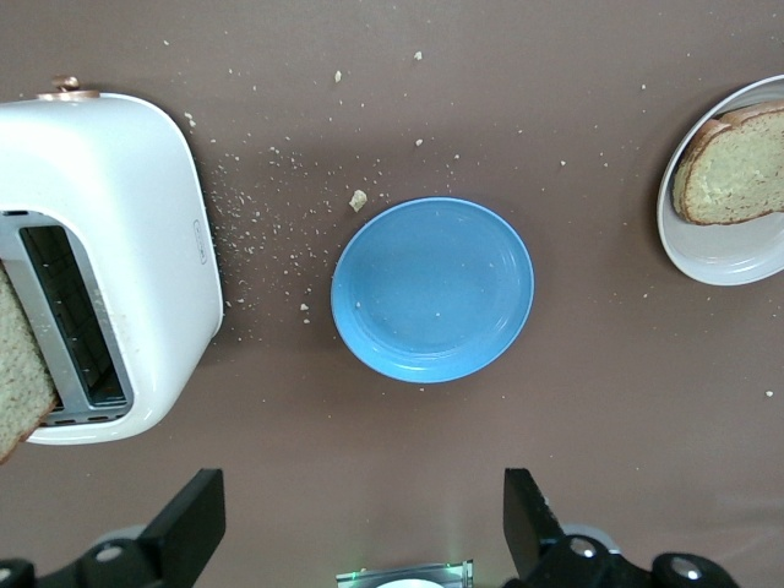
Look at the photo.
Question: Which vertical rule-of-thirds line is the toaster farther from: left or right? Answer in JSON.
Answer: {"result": "right"}

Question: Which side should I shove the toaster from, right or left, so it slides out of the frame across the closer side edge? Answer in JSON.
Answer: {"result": "right"}

